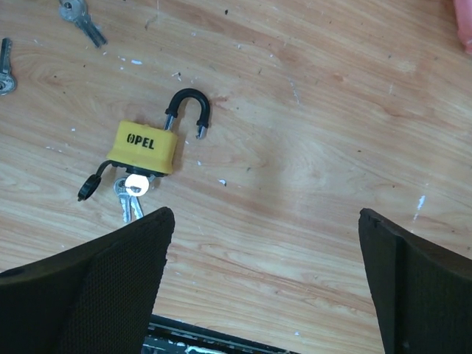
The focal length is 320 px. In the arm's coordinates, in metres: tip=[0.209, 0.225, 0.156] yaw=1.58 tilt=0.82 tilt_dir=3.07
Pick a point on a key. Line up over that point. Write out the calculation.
Key: pixel (74, 14)
Going straight down, the gripper lands at: (259, 188)
Error right in the image ≈ -0.153 m
Error up in the image ≈ 0.145 m
Image right, in the arm's axes = (cos(yaw), sin(yaw)) = (cos(1.58), sin(1.58)) = (-0.009, 1.000)
Image up, in the arm's axes = (-sin(yaw), cos(yaw)) = (-1.000, -0.009)
Move = error right × image right + error up × image up = -0.153 × (-0.009, 1.000) + 0.145 × (-1.000, -0.009) = (-0.144, -0.154) m
New position = tip + move = (0.209, 0.225) + (-0.144, -0.154) = (0.065, 0.071) m
Length of the move = √((-0.144)² + (-0.154)²) = 0.211 m
Lined up before moving (within 0.02 m)? 0.211 ≥ 0.02, so no
